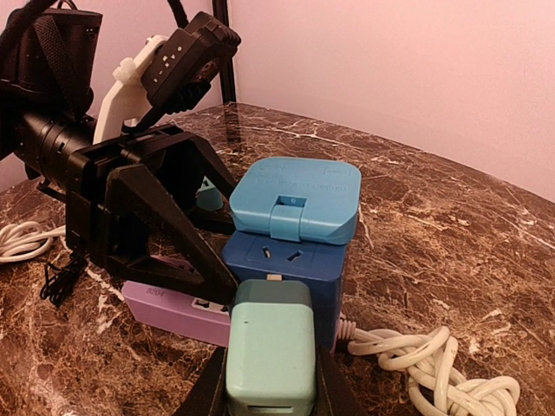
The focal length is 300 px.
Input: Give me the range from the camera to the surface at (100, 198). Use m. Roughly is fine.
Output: 0.14 m
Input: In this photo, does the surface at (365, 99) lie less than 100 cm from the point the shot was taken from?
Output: yes
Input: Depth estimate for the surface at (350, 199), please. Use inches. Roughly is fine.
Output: 5 in
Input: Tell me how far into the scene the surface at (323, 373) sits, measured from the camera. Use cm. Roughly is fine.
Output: 7 cm
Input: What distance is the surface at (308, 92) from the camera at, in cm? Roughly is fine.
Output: 63 cm
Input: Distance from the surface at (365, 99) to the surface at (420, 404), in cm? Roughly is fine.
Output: 52 cm
